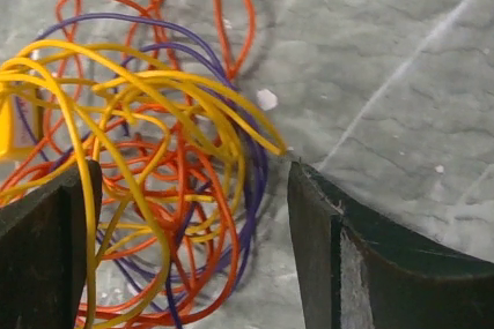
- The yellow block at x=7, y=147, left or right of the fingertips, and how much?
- Roughly 81 mm left for the yellow block at x=7, y=147.
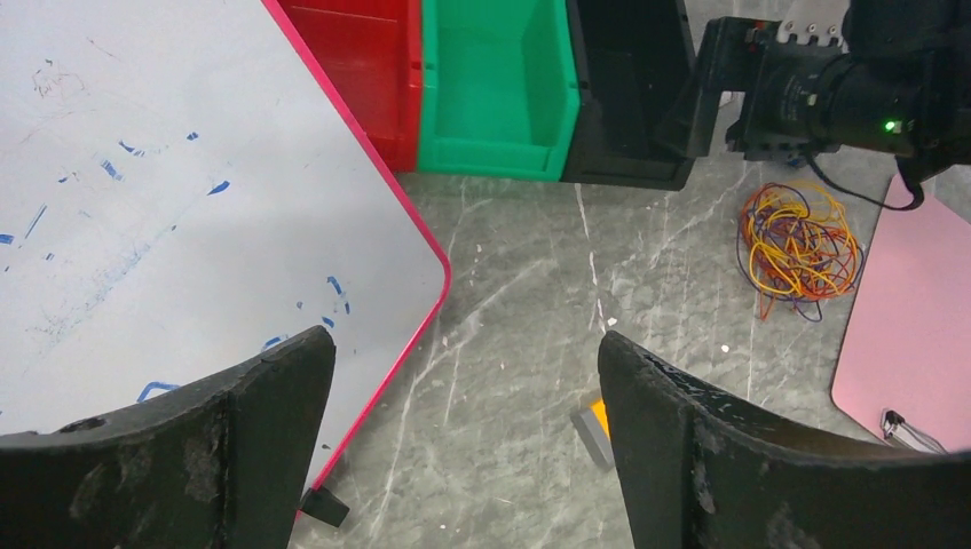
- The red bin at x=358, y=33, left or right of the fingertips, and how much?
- Roughly 110 mm left for the red bin at x=358, y=33.
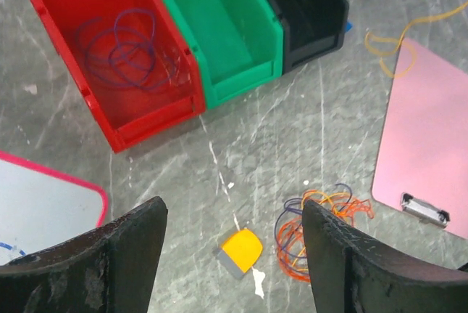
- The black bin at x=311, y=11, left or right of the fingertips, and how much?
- Roughly 103 mm right for the black bin at x=311, y=11.
